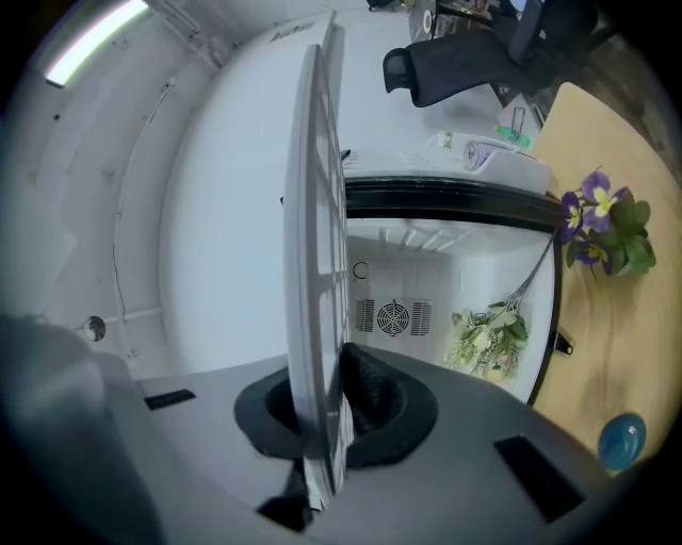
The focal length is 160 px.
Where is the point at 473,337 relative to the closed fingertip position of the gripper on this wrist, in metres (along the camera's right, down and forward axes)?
(0.274, 0.087, 0.150)

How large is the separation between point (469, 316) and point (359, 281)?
0.274 meters

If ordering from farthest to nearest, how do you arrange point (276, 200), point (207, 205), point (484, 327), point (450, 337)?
point (207, 205)
point (276, 200)
point (450, 337)
point (484, 327)

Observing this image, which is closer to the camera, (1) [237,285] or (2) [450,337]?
(2) [450,337]

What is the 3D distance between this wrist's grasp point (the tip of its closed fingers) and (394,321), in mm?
348

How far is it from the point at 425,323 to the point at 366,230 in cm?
31.1

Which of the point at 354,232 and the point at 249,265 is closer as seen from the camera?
the point at 354,232

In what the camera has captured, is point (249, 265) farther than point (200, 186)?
No

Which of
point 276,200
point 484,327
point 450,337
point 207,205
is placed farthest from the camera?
point 207,205

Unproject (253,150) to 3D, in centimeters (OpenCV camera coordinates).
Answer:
(-55.4, -74.2, 79.7)

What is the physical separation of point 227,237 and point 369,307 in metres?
0.878

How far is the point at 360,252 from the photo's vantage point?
0.431 meters

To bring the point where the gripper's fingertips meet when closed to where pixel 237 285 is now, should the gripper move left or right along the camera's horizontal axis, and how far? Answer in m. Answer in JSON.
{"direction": "left", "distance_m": 0.557}

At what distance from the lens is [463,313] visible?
0.904ft

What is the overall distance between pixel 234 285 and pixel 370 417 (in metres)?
0.926

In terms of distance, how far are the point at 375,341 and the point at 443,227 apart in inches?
13.44

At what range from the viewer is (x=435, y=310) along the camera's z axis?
1.262ft

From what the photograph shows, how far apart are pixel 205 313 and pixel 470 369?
1.311 m

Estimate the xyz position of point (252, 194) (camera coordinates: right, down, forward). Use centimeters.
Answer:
(-50.0, -41.8, 78.4)

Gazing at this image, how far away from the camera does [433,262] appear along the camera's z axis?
387 millimetres

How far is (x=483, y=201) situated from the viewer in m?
0.153

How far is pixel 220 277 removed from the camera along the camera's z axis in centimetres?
81.4

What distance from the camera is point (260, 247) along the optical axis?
752mm

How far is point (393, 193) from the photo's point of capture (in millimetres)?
179

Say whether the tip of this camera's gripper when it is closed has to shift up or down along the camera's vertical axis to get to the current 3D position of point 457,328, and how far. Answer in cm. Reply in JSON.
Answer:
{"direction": "down", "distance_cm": 6.7}

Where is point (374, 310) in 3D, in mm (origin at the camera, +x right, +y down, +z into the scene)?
(89, 112, 421)

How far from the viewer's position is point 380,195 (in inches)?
7.23
